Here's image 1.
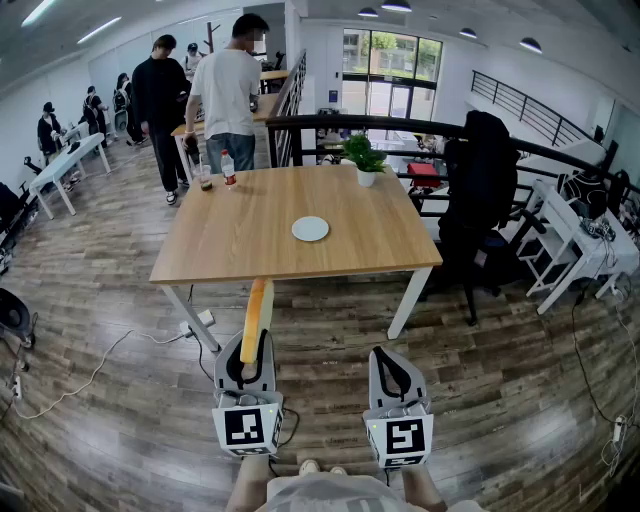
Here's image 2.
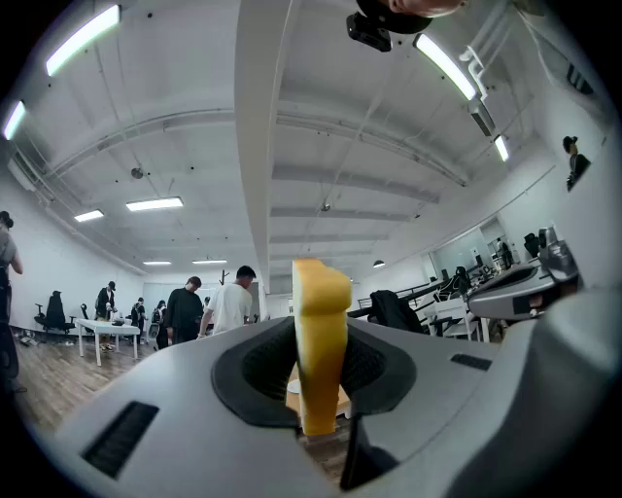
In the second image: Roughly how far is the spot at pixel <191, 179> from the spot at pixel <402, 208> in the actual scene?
21.6 feet

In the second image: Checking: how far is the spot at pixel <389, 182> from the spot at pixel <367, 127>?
6.5 feet

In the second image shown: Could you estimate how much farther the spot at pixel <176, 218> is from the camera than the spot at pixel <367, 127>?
4.6 feet

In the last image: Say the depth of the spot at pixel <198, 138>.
5.8 feet

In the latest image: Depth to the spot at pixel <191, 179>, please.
8.0 feet

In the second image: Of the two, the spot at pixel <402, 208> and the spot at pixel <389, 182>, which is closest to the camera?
The spot at pixel <389, 182>

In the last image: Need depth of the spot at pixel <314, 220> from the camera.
15.8 feet

